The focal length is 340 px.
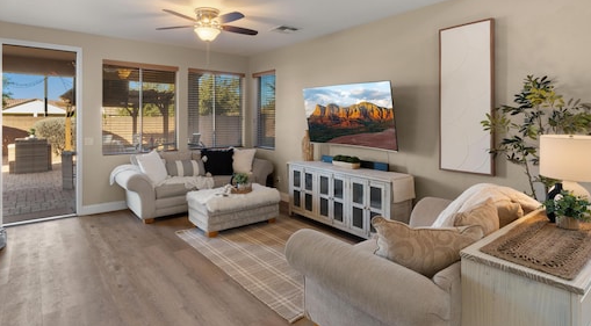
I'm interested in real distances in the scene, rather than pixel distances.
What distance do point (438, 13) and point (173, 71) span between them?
4.22m

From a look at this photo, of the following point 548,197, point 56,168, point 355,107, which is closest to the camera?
point 548,197

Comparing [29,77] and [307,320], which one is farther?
[29,77]

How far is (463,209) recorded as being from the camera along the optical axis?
2.29 metres

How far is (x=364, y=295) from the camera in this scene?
176 centimetres

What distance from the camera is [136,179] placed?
4.54 m

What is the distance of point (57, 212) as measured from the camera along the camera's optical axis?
5156 mm

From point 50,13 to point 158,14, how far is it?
4.24 feet

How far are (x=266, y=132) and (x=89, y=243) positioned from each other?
141 inches

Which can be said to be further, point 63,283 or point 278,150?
point 278,150

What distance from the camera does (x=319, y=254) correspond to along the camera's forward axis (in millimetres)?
2017

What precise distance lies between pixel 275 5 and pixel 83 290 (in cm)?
340

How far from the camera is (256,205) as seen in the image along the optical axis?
14.7 feet

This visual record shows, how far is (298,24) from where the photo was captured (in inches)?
180

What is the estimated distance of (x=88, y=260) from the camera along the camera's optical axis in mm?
3430

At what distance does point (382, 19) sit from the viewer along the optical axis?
169 inches

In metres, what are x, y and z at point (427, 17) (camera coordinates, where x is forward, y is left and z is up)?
(3.85, -1.46, 1.62)

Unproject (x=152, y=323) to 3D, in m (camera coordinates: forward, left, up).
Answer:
(2.42, 1.03, -1.15)

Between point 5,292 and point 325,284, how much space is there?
2750 millimetres

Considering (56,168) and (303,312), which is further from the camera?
(56,168)

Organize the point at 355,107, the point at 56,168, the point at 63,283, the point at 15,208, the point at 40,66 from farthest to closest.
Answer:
the point at 56,168, the point at 40,66, the point at 15,208, the point at 355,107, the point at 63,283

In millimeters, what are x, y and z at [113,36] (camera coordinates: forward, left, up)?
(5065, 2816, 1952)

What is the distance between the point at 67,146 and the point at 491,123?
985cm
